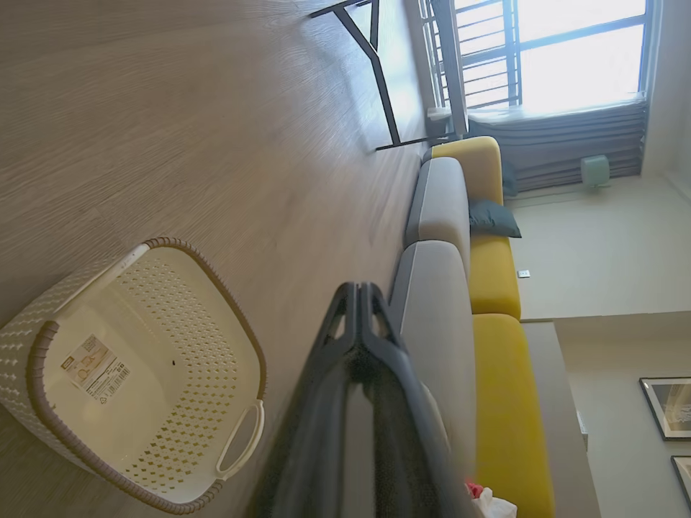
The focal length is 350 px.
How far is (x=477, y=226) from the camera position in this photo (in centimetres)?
267.1

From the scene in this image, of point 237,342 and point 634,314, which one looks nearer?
point 237,342

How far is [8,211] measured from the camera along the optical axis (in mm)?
414

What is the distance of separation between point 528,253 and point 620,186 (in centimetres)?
132.0

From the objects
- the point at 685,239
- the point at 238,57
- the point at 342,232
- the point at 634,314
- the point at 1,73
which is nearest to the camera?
the point at 1,73

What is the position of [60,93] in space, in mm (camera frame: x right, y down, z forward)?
(-385, -223, 477)

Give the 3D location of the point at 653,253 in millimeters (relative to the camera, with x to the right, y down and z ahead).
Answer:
(2271, -37, 2404)

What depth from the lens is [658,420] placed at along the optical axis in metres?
1.812

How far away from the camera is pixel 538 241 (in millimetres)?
2933

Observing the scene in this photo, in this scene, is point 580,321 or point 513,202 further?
point 513,202

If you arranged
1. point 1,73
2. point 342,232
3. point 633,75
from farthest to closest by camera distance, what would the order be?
point 633,75 → point 342,232 → point 1,73

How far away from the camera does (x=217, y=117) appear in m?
0.749

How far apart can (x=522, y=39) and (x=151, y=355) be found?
3770mm

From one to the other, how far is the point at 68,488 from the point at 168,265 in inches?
11.53

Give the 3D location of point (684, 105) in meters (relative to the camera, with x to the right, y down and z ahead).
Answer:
(2.894, -1.312, 2.679)

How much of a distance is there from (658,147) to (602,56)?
38.58 inches

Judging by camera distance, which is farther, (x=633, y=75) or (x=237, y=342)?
(x=633, y=75)

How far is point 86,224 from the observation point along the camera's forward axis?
49.3 cm

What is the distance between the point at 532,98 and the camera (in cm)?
328.5

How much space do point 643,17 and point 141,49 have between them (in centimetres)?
388.8

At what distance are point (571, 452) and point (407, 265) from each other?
4.039 feet

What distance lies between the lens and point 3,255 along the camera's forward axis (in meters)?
0.407

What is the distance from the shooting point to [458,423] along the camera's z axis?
1.112 metres
